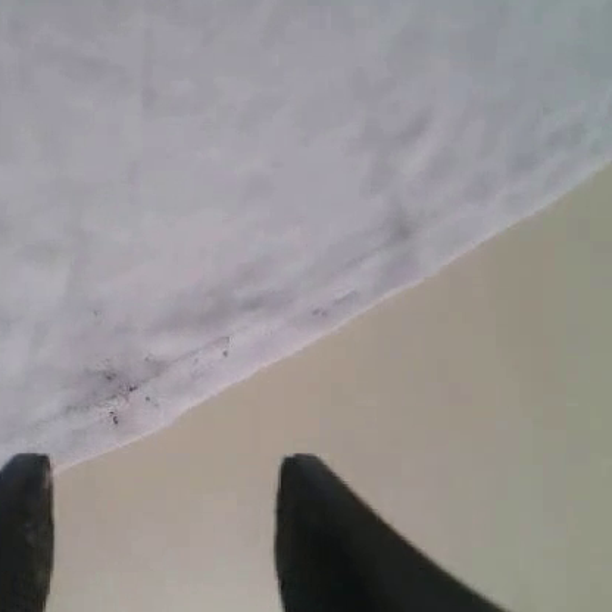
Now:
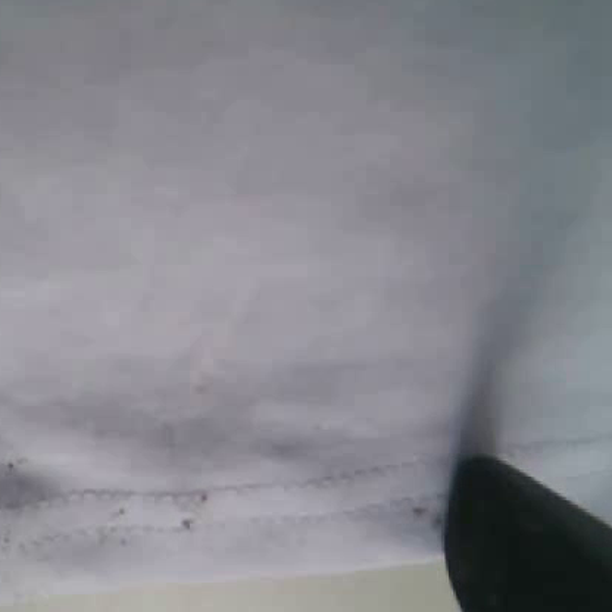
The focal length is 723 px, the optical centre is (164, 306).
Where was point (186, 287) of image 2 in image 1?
[191, 251]
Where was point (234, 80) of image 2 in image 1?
[179, 164]
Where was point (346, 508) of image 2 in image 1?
[289, 319]
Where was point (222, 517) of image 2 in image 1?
[242, 344]
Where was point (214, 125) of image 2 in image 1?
[178, 184]
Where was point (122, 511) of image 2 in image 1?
[201, 359]
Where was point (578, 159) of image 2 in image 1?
[313, 145]
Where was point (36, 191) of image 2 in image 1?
[120, 236]
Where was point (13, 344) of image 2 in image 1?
[132, 303]
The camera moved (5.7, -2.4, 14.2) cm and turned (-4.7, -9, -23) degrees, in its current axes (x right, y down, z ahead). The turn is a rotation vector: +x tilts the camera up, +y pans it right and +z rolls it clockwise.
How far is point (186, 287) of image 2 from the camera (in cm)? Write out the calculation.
In image 1: (191, 251)
Lens distortion: small
Corrected for the turn = (191, 251) rotated by (4.7, 9, 23) degrees = (336, 229)
Shift in x = 336 - 186 = 150 px
Pixels from centre = 336 - 164 = 172 px
Depth = (focal length * move right - pixels from centre * move ahead) / shift = (723 * 5.7 - 172 * 14.2) / 150 = (4121.1 - 2442.4) / 150 = 1678.7 / 150 = 11.2 cm
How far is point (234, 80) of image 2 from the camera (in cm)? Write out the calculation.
In image 1: (179, 164)
Lens distortion: small
Corrected for the turn = (179, 164) rotated by (4.7, 9, 23) degrees = (361, 140)
Shift in x = 361 - 234 = 127 px
Pixels from centre = 361 - 164 = 197 px
Depth = (focal length * move right - pixels from centre * move ahead) / shift = (723 * 5.7 - 197 * 14.2) / 127 = (4121.1 - 2797.4) / 127 = 1323.7 / 127 = 10.4 cm
